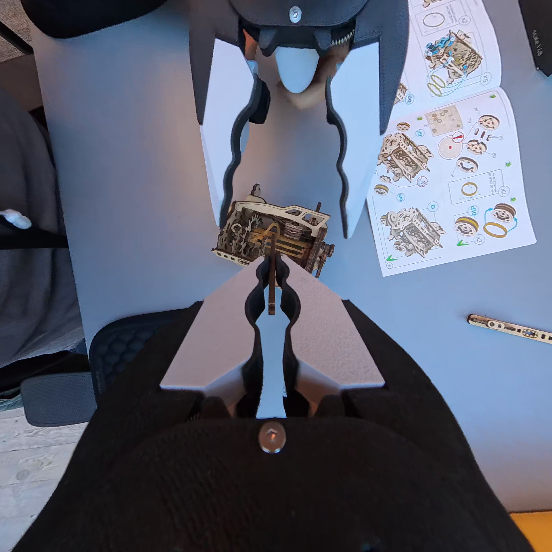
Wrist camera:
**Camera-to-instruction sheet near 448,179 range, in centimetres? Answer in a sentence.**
From the lens, the instruction sheet near 448,179 is about 22.5 centimetres away.

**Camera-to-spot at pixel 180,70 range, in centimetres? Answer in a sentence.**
From the lens, the spot at pixel 180,70 is about 25.6 centimetres away.

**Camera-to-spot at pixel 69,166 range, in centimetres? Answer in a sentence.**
From the lens, the spot at pixel 69,166 is about 27.5 centimetres away.

